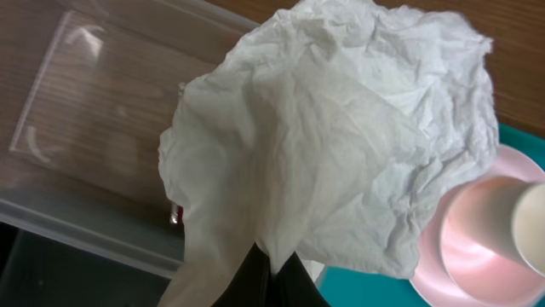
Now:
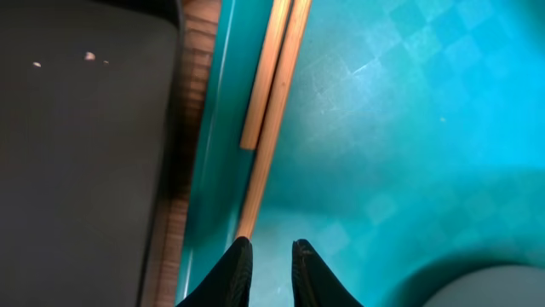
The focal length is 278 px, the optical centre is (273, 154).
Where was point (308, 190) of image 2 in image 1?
out of view
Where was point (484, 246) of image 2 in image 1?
out of view
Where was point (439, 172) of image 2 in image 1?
out of view
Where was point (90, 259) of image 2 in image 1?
out of view
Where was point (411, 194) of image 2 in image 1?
out of view
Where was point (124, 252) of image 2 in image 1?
out of view
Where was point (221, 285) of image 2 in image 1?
on the gripper
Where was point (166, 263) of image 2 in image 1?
out of view
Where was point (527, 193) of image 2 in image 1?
out of view
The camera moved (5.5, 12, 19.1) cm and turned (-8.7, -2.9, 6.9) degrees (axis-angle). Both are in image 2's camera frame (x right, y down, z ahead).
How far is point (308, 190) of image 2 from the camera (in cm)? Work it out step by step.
In image 1: out of view, so can't triangulate
Depth ≈ 12.1 cm
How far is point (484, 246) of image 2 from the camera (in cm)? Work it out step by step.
In image 1: out of view, so can't triangulate
Depth ≈ 12.8 cm
